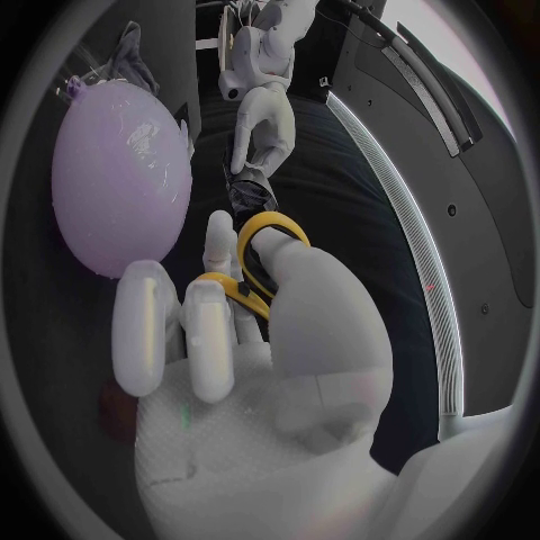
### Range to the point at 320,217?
I'd say 906 mm.

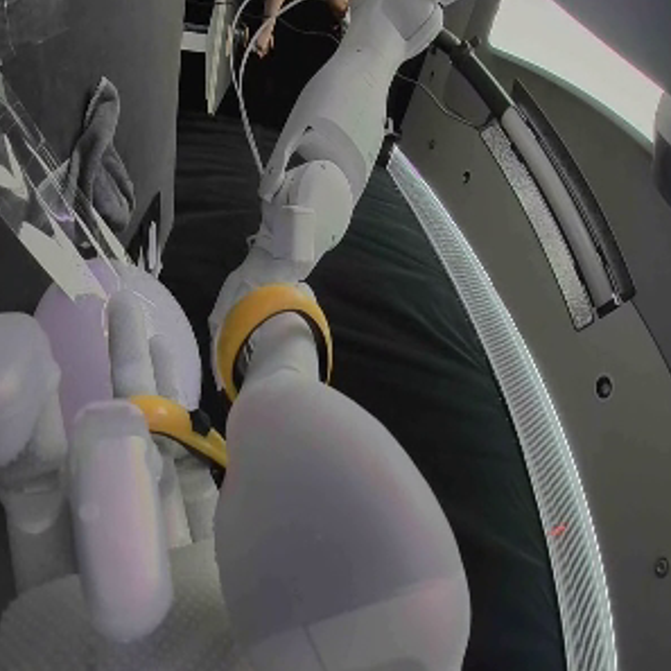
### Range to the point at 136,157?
I'd say 386 mm.

